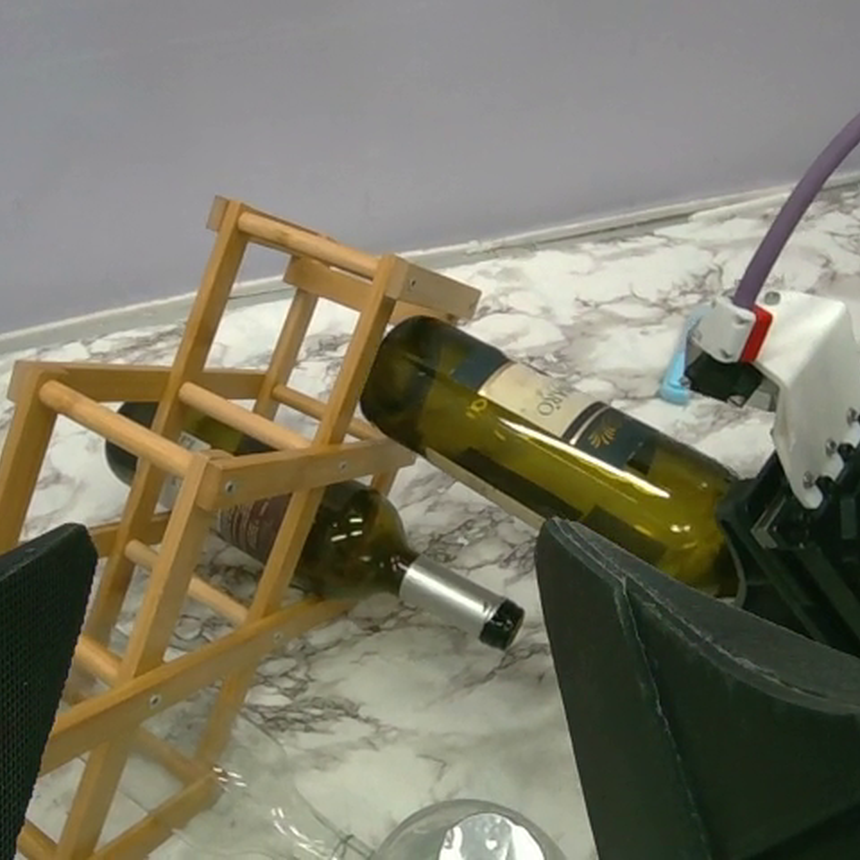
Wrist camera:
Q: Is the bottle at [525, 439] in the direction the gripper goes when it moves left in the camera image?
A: no
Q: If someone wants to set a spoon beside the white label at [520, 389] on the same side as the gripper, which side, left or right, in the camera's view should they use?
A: left
